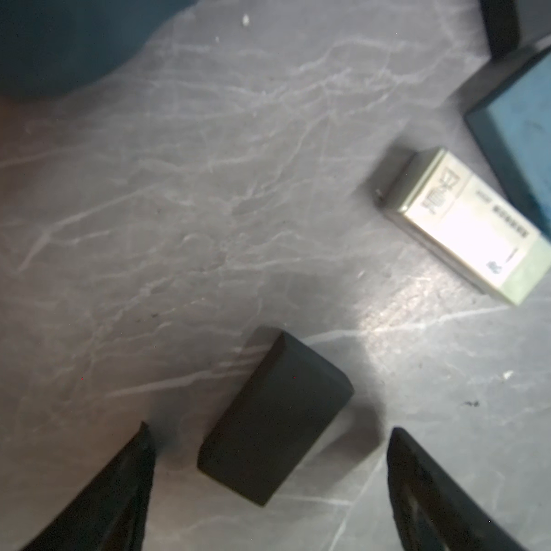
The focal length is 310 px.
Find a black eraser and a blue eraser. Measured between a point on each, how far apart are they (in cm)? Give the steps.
Black eraser: at (290, 399), depth ≈ 8.7 cm
Blue eraser: at (545, 129), depth ≈ 7.4 cm
Offset across the image ≈ 8.9 cm
Depth offset = 8.7 - 7.4 = 1.3 cm
Distance = √(offset across the image² + depth offset²) = √(8.9² + 1.3²) = 9.0 cm
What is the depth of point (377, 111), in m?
0.081
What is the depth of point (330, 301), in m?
0.091
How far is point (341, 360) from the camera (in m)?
0.095
